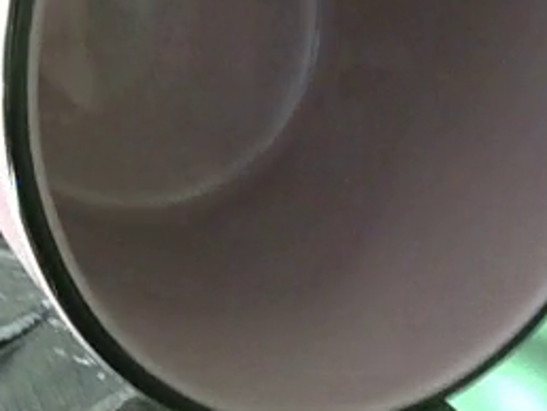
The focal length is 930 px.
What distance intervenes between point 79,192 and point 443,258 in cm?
6.4

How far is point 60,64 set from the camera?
0.15 metres

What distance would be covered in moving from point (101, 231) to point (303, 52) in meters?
0.05

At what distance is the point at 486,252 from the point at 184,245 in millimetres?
52

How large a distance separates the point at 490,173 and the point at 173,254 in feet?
0.17

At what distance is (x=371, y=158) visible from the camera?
0.15 meters

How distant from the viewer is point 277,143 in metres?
0.17

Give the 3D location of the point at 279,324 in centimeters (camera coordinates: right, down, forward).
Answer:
(0.1, 1.8, 13.6)

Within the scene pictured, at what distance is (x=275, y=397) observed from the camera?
0.389 ft

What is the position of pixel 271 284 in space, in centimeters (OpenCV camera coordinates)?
(0.0, 1.3, 14.6)

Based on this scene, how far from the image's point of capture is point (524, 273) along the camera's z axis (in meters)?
0.13

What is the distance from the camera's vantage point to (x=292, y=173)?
16.5 cm

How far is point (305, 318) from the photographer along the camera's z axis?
13.8 cm

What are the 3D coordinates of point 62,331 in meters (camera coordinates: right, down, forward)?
(-0.039, 0.023, 0.171)

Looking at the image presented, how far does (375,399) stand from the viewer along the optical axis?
0.397 feet

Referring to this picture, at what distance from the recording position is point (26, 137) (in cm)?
8.7
